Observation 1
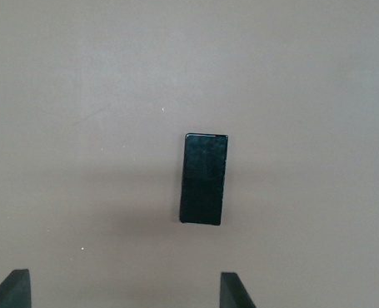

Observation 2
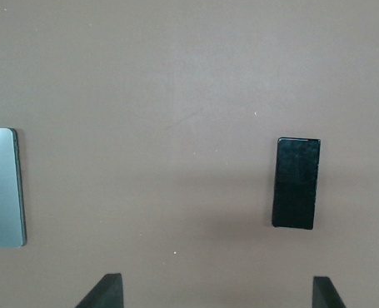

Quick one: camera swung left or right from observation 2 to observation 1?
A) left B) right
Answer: B)
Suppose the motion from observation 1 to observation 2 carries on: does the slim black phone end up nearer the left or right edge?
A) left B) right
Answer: B)
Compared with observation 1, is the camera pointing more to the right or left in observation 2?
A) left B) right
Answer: A)
